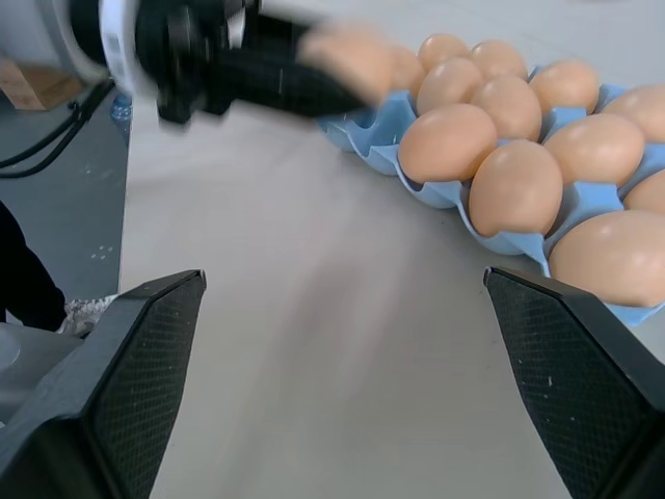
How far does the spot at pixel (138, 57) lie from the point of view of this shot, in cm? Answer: About 16.6 cm.
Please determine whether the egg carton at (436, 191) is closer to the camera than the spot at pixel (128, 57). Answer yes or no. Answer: No.
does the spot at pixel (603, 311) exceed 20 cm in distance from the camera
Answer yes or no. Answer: No.
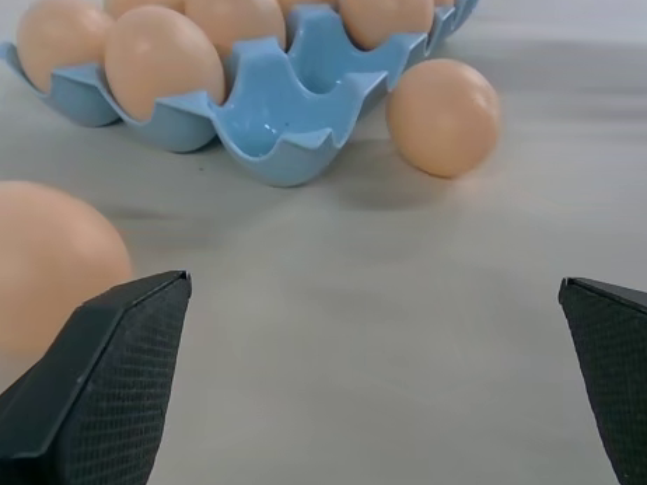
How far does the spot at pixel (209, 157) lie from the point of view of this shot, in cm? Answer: About 21.8 cm.
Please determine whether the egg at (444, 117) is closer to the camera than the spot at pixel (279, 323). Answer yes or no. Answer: No.
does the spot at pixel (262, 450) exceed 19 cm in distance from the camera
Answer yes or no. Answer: No.
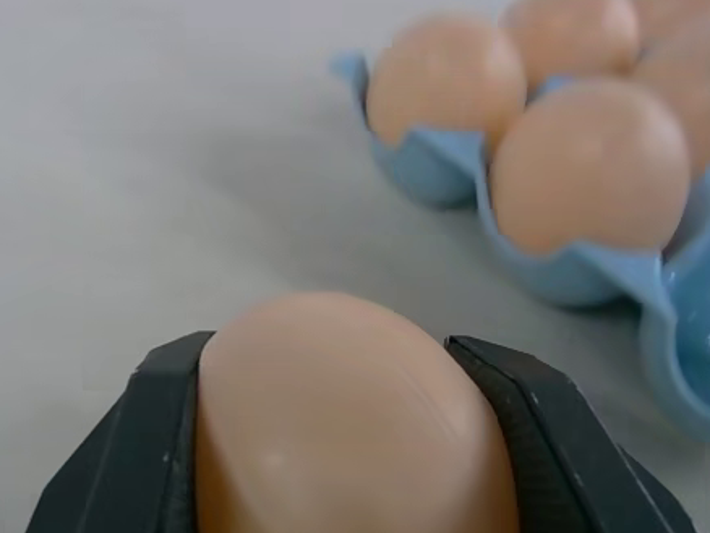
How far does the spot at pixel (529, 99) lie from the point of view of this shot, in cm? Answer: About 17.7 cm.
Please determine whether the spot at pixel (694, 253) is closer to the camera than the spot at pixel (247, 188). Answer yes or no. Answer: Yes.
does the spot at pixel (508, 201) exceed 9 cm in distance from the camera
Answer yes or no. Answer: Yes.
